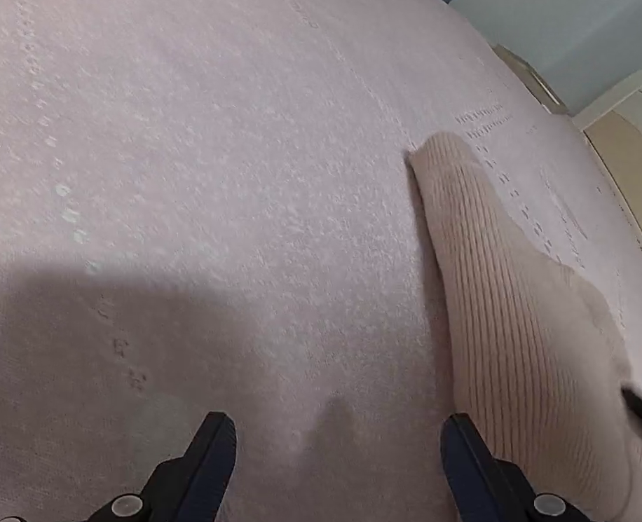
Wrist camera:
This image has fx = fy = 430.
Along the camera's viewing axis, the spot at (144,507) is 68 mm out.
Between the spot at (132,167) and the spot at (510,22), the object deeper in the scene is the spot at (510,22).
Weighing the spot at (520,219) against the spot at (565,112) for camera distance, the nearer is the spot at (520,219).
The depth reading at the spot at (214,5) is 339 mm.
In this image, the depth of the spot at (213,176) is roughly 218 mm.
